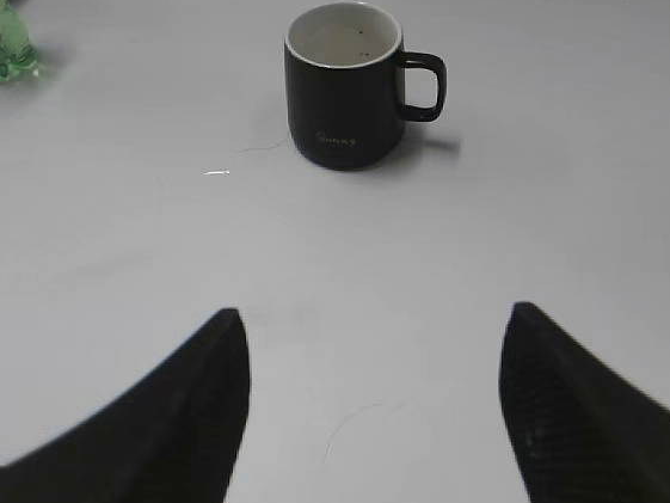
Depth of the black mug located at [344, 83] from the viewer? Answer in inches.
The black mug located at [344, 83] sits about 14.6 in away.
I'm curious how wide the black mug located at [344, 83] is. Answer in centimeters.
About 11.1 cm, judging by the image.
